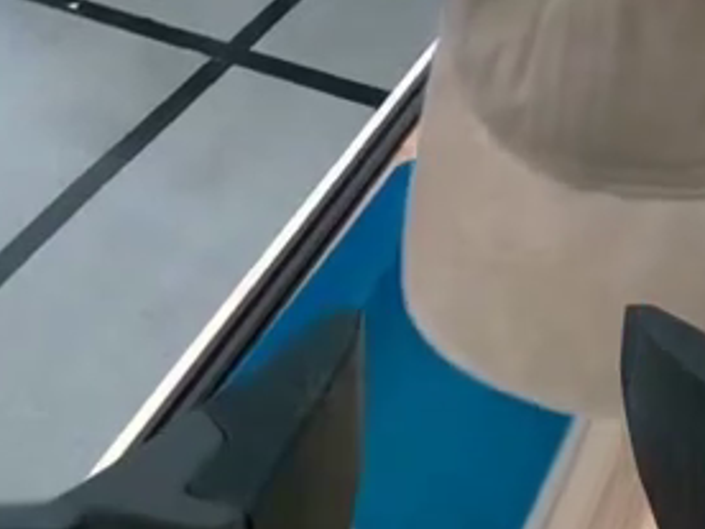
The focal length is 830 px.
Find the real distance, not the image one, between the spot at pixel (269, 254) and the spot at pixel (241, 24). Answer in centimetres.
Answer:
Around 201.9 centimetres.
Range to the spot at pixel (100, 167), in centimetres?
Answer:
Around 210.5 centimetres.
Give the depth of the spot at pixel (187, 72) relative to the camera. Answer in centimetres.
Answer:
Around 233.0 centimetres.
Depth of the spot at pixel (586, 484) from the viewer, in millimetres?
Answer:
Around 498 millimetres.
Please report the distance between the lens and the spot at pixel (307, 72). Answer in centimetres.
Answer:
Around 228.1 centimetres.
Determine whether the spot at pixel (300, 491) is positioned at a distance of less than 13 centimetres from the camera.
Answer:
Yes.
